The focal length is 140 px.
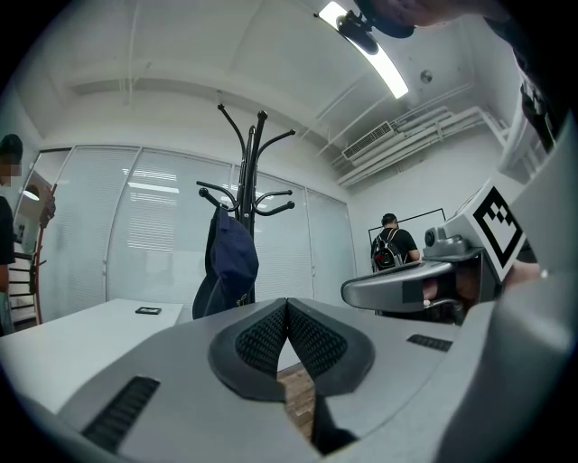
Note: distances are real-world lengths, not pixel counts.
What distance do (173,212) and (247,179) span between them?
106.8cm

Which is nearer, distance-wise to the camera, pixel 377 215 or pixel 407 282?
pixel 407 282

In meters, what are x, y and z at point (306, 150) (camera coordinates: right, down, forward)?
(0.331, -1.417, 2.161)

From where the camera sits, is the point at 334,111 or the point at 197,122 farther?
the point at 334,111

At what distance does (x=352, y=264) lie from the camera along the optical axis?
226.1 cm

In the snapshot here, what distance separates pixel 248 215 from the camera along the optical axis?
34.4cm

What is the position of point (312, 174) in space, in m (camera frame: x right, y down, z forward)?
(0.413, -0.942, 2.107)

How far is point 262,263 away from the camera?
136.6cm

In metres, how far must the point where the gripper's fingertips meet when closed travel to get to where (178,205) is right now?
1.355

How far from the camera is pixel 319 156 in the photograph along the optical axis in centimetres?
232.8

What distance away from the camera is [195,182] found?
1126mm

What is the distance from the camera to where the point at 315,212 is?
196.0cm

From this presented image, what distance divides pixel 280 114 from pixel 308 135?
61.5 cm

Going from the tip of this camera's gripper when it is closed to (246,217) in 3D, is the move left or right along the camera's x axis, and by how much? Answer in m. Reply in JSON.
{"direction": "left", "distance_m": 0.114}

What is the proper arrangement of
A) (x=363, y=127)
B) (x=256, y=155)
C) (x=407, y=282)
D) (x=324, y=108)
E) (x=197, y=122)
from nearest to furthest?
(x=407, y=282), (x=256, y=155), (x=197, y=122), (x=324, y=108), (x=363, y=127)

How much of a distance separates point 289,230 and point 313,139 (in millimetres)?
1808

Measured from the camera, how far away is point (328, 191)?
2237 mm

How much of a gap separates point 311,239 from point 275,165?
110.1cm

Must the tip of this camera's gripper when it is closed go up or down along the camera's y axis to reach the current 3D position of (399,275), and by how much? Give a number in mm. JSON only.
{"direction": "up", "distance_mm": 20}

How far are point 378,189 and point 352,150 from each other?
90.2cm

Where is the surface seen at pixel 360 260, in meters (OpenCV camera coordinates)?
(1.327, 0.530, 2.270)

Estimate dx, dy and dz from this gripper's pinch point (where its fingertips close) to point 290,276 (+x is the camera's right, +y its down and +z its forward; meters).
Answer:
(0.023, 0.458, 1.407)

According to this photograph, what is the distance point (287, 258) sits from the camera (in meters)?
1.549

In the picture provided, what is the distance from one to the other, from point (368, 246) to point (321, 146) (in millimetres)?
2069

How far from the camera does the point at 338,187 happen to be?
8.002 ft

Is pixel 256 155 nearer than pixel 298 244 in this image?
Yes

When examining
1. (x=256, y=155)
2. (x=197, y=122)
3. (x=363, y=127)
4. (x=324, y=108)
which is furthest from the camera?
(x=363, y=127)
